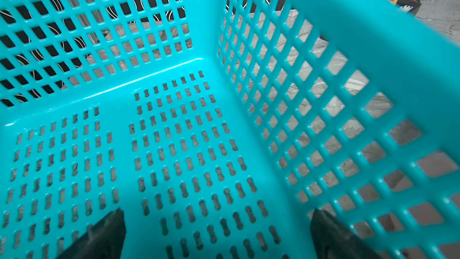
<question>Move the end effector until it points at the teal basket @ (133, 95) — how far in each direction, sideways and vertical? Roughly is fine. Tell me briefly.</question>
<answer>Just 9 centimetres to the left and 1 centimetre up.</answer>
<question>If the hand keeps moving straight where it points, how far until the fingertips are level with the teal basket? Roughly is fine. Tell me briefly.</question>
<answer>Something like 12 centimetres.</answer>
